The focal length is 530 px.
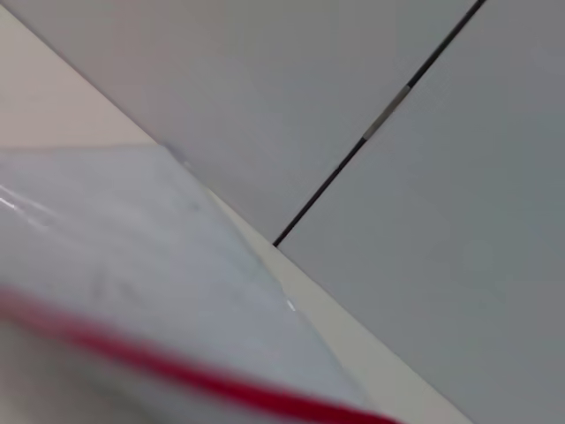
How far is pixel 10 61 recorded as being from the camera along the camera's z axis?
41.0 centimetres

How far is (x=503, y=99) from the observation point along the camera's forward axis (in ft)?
1.069

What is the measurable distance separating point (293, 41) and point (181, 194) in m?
0.141

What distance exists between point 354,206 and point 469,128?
0.318 feet

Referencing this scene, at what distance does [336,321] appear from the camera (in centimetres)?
41.4

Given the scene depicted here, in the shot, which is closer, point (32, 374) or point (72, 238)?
point (32, 374)

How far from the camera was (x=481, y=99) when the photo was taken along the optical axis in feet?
1.084

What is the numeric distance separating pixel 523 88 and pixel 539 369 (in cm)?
19.8

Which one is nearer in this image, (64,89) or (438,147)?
(438,147)

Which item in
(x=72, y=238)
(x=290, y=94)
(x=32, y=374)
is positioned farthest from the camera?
(x=290, y=94)

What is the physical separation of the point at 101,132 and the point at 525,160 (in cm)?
30.0

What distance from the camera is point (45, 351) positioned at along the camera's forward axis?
263mm

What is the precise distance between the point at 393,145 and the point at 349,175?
0.130ft

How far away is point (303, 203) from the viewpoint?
0.409 metres

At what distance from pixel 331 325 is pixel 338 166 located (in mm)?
121

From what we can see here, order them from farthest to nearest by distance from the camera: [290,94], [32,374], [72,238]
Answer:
[290,94] > [72,238] > [32,374]

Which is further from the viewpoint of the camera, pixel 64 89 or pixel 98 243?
pixel 64 89

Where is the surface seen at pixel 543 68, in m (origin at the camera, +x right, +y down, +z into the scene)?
(0.147, -0.084, 0.312)

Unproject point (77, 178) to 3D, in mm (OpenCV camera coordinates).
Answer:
(-140, -23, 358)

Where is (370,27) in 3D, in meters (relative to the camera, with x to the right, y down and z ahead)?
(0.052, -0.118, 0.344)

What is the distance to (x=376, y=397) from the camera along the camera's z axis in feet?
1.233

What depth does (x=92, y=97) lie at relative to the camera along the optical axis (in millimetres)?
435

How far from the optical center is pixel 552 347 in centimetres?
37.3
